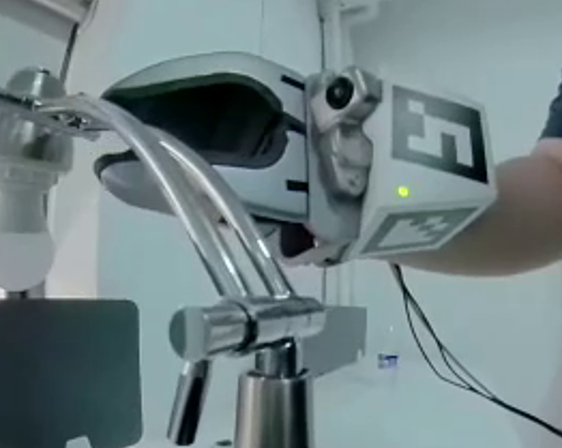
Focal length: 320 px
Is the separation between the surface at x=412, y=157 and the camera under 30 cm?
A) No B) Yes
B
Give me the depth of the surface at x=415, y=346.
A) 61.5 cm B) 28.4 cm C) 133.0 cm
C
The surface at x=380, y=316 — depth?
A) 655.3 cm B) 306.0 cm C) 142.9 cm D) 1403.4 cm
C
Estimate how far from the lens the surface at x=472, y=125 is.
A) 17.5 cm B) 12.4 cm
A
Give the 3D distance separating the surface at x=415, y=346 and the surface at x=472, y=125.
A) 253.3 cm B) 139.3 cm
B
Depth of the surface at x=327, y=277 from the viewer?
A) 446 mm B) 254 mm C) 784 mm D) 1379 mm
D
